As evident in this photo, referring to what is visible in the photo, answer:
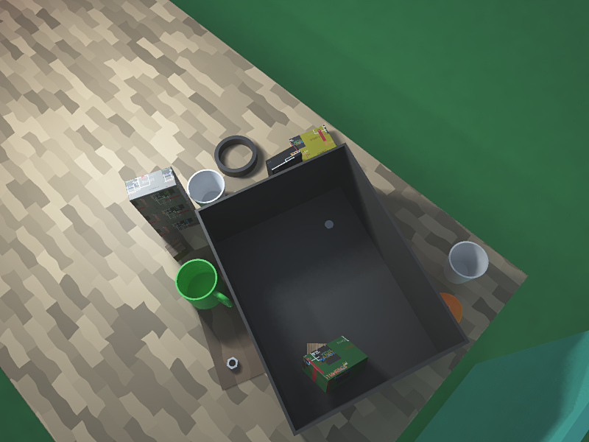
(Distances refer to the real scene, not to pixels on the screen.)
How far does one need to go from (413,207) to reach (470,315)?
0.245 metres

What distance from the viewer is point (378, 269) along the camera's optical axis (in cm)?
93.2

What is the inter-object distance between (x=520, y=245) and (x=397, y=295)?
1027 mm

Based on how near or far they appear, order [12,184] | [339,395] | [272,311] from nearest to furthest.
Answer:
[339,395], [272,311], [12,184]

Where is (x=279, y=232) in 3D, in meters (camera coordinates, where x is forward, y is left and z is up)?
(0.971, 0.032, -0.024)

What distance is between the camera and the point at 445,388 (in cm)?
154.2

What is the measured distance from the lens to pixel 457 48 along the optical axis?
2.077 m

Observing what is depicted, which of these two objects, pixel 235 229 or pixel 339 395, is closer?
pixel 339 395

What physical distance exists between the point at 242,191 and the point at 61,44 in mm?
745

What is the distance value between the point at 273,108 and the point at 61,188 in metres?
0.511

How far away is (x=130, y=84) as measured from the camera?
113.7cm

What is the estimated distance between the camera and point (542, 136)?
188.9cm

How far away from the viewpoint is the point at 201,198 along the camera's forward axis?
1.001 meters

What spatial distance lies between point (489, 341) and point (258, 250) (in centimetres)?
104.0

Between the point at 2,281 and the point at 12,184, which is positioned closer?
the point at 2,281

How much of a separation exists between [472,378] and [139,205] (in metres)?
1.164

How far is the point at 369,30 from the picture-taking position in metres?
2.136

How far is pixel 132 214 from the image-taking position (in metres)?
1.004

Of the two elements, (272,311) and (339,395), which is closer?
(339,395)

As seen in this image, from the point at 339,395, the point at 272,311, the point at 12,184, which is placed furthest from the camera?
the point at 12,184

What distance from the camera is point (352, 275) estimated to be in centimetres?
93.0

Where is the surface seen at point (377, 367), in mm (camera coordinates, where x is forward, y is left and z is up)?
(861, -154, -272)

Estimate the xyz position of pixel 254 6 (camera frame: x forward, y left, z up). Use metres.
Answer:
(2.219, 0.192, 1.022)
